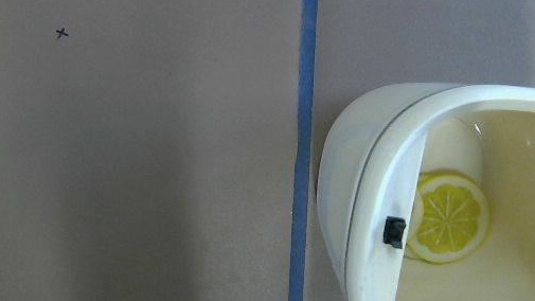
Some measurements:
Q: Estimate the yellow citrus slice's real width, not how big it looks in the image. (Unit: cm) Reply in plain English.
A: The span of the yellow citrus slice from edge to edge is 4.6 centimetres.
Q: Work out how far the yellow citrus slice is from the camera's viewpoint. (Unit: cm) Reply in plain English.
A: Seen from the camera, the yellow citrus slice lies at a depth of 32.7 centimetres.
